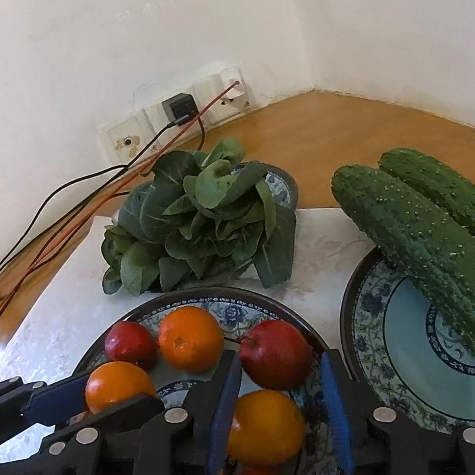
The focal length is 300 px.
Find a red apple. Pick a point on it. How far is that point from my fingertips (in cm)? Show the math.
Where the fingertips would meet: pixel (285, 364), depth ≈ 12.9 cm
Red apple: pixel (277, 361), depth ≈ 11.9 cm
Ahead = object depth - fingertip depth = 11.9 - 12.9 = -1.0 cm
Right of the fingertips ≈ -0.3 cm
Down from the fingertips ≈ -0.4 cm
Total distance = √(ahead² + right² + down²) = √((-1.0)² + (-0.3)² + (-0.4)²) = 1.1 cm
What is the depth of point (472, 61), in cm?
24.0
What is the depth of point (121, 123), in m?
0.39
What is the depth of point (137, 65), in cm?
35.0
